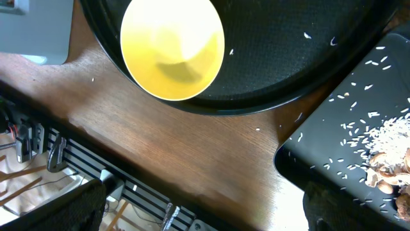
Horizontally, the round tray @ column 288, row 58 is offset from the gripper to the right.
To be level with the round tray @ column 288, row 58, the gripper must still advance 16.8 centimetres.
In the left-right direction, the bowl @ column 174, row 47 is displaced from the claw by 3.8 centimetres to the left.
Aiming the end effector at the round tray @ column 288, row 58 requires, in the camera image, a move up.
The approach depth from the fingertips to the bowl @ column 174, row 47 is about 20.3 centimetres.
